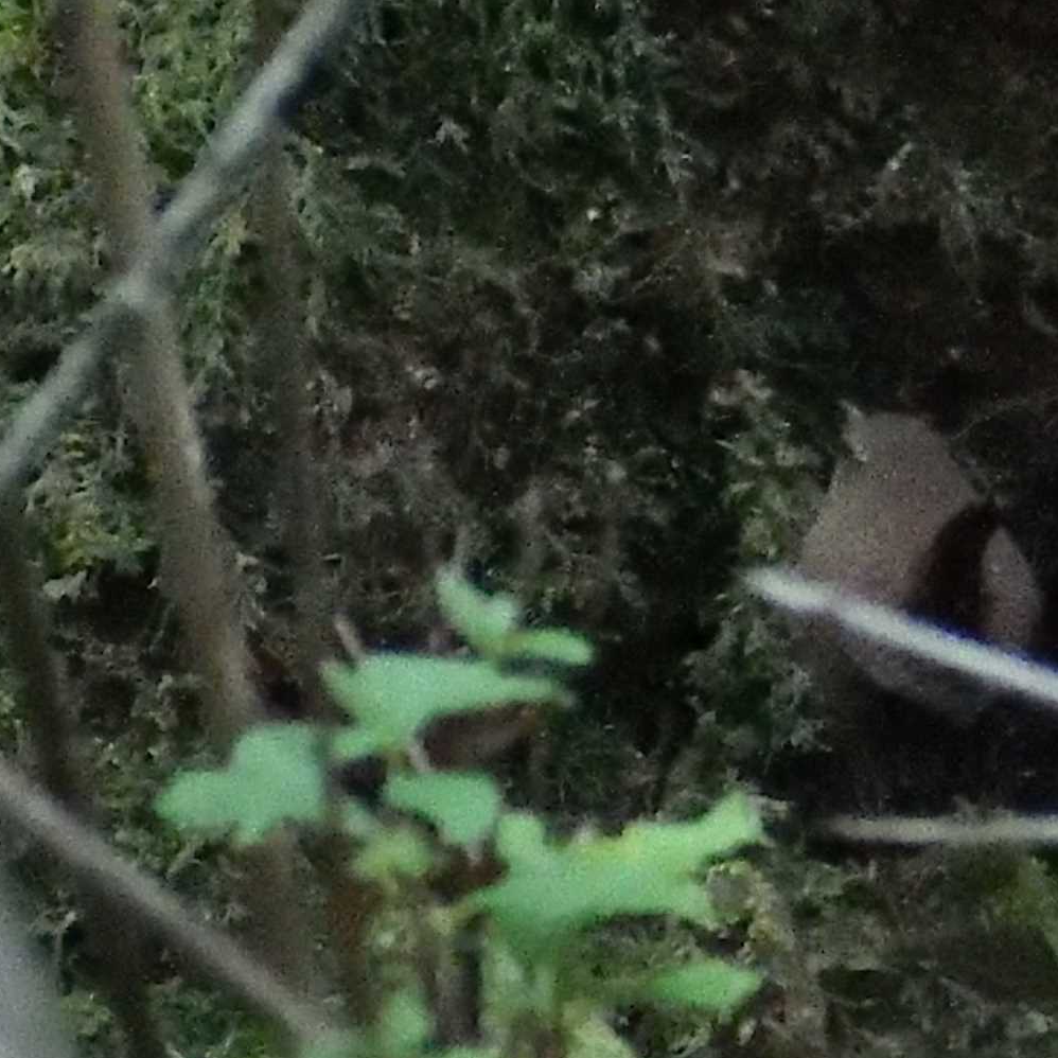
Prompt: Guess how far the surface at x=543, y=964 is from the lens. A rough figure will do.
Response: 724 mm

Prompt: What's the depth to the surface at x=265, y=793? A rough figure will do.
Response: 677 mm

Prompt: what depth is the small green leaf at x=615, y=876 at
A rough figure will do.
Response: 723 mm

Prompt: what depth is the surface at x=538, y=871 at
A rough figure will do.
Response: 723 mm

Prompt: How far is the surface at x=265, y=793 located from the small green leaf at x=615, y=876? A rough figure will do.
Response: 75 mm

